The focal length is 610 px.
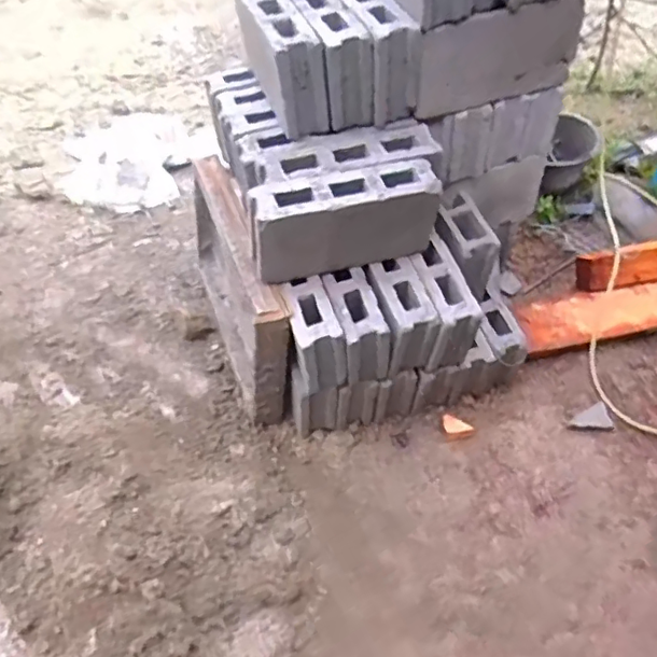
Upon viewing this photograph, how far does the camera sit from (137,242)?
2046mm

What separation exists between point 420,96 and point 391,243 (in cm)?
32.7

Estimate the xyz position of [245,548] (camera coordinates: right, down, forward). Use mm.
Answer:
(-188, 496, 1378)

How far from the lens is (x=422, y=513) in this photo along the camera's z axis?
1480mm

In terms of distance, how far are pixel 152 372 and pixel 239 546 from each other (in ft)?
1.83

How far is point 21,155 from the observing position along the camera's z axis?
100.61 inches

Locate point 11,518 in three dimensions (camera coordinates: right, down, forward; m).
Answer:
(-0.657, 0.394, 1.266)

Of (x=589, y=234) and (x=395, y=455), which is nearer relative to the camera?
(x=395, y=455)

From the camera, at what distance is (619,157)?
207.1cm

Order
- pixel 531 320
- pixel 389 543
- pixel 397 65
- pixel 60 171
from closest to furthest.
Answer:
1. pixel 397 65
2. pixel 389 543
3. pixel 531 320
4. pixel 60 171

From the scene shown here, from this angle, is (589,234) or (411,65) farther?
(589,234)

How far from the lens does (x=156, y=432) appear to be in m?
1.54

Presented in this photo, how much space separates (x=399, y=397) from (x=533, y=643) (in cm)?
60.9

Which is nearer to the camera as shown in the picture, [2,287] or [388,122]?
[388,122]

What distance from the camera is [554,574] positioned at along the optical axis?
4.627 feet

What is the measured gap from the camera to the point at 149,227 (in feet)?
7.00

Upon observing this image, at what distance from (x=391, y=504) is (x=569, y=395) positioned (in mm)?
583

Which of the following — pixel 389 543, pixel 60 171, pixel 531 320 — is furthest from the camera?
pixel 60 171

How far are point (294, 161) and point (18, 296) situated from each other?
106.6 cm

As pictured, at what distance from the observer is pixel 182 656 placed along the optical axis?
3.895 feet

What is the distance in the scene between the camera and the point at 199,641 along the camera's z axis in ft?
4.01

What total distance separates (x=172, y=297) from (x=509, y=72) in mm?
1114

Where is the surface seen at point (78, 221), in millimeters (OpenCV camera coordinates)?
(-883, -378, 2157)
